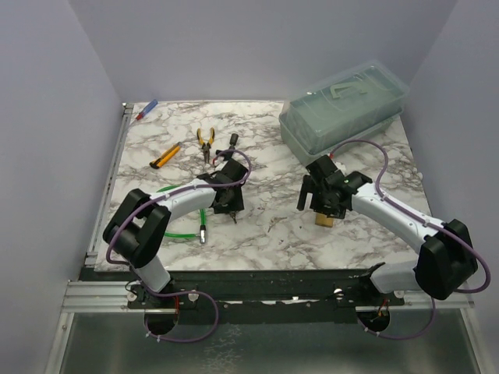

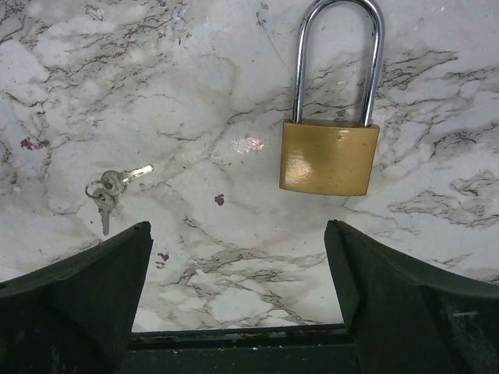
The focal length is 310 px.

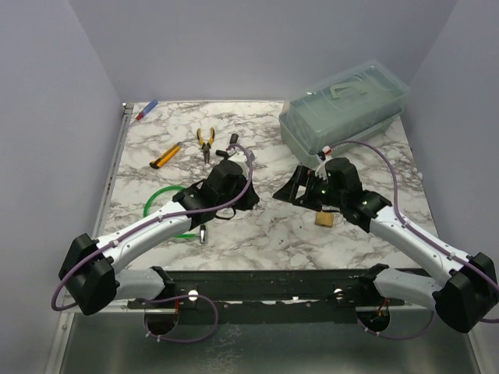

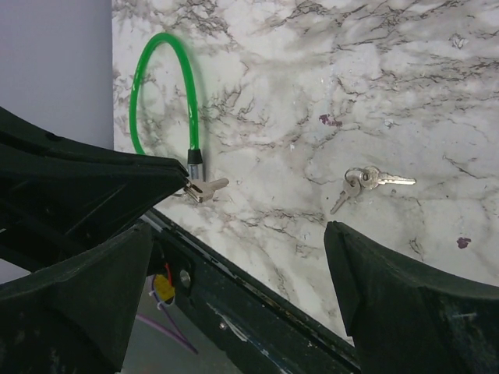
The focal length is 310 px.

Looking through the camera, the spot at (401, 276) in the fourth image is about 8cm away.
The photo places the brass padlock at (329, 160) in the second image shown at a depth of 19cm.
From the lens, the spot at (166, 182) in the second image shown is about 23cm away.
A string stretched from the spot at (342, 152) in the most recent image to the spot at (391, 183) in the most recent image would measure 5cm.
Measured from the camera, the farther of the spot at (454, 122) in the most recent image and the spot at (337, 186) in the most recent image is the spot at (337, 186) in the most recent image.
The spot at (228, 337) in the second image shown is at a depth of 30cm.
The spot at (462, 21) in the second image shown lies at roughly 16cm from the camera.
